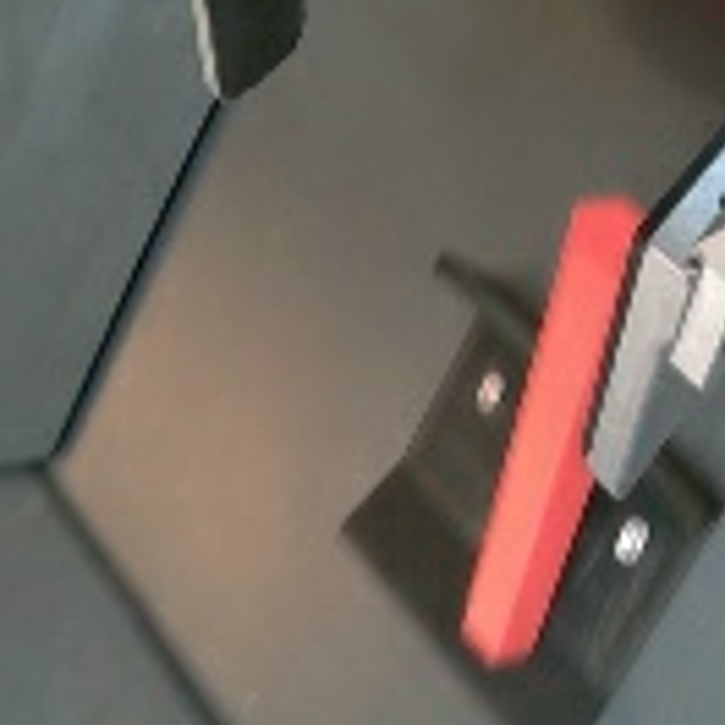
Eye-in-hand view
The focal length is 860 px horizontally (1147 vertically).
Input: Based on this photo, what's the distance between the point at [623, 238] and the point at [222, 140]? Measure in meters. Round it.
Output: 0.25
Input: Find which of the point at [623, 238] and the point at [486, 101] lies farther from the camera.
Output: point at [486, 101]
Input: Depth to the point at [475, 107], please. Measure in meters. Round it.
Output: 0.39
